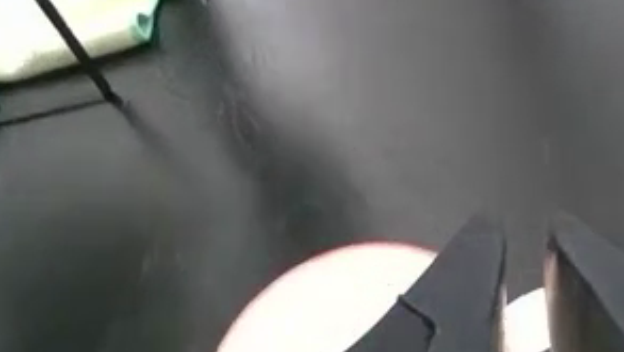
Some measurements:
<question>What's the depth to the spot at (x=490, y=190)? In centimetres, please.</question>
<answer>33.6 cm.</answer>
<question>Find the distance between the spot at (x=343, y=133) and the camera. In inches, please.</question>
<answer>15.8 in.</answer>
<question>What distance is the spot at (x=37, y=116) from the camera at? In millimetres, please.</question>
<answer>518 mm.</answer>
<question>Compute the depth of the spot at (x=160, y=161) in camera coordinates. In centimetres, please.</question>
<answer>44.2 cm.</answer>
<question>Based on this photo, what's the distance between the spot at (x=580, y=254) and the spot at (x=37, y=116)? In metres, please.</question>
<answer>0.488 m.</answer>
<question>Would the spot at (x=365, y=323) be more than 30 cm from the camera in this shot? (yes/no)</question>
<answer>No.</answer>
